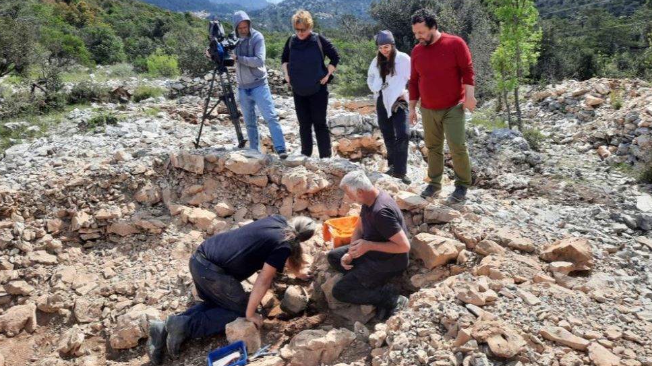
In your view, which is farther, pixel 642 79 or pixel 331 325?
pixel 642 79

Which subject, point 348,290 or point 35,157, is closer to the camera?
point 348,290

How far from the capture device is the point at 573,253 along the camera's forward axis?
3096 mm

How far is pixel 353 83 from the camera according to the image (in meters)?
12.1

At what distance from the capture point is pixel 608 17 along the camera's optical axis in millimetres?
16282

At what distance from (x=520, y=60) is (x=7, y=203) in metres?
8.10

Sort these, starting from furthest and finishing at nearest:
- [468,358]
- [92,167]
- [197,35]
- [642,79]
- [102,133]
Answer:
[197,35], [642,79], [102,133], [92,167], [468,358]

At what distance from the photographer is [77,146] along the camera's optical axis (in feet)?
18.6

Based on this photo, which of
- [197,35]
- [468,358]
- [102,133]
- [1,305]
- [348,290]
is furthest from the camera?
[197,35]

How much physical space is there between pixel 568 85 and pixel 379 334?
9040 millimetres

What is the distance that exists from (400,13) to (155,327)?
1696 centimetres

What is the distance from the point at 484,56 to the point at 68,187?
10048 mm

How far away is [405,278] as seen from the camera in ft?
11.8

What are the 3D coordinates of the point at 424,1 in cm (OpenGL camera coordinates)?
(423, 781, -1831)

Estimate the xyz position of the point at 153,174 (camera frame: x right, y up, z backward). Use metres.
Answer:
(-2.03, 0.10, -5.02)

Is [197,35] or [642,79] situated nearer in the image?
[642,79]

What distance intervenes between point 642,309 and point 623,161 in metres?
4.02

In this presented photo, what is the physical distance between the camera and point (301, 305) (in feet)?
11.6

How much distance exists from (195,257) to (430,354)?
1.93 meters

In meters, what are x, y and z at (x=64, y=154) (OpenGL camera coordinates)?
(-3.31, 0.36, -5.41)

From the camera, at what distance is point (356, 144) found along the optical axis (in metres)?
5.90

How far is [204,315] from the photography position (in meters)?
3.37

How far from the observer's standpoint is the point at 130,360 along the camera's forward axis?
3.51 meters
